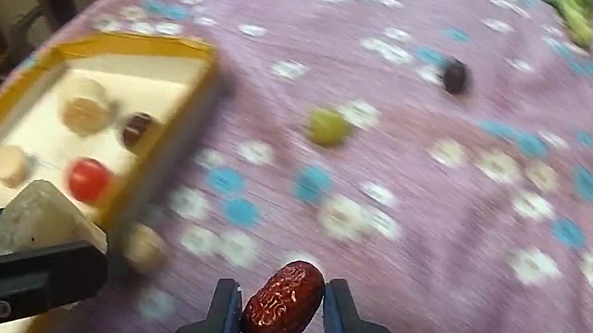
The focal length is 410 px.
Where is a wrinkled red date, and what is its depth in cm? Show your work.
Position in the image: (284, 306)
Edges: (263, 285), (306, 328)
Span in pixels = √((306 - 263)² + (328 - 285)²) = 61 px
Actual span ≈ 1.8 cm
Depth = focal length · actual span / span in pixels = 410 · 1.8 / 61 = 12.1 cm
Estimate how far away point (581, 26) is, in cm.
30.2
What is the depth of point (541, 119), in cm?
25.5
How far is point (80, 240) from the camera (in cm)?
11.3
